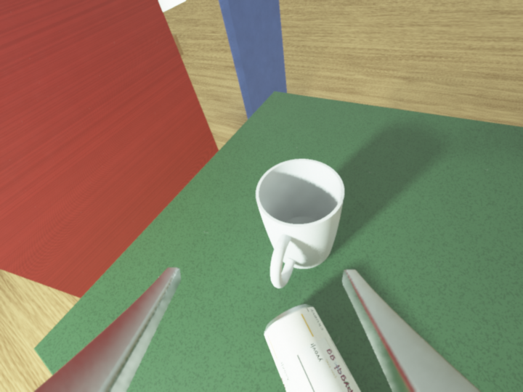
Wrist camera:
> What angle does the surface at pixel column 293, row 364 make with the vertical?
about 62 deg
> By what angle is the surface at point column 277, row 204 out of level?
about 88 deg
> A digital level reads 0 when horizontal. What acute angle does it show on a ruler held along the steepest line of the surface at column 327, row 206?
about 88 deg
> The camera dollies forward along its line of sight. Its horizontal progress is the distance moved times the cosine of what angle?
about 51 deg
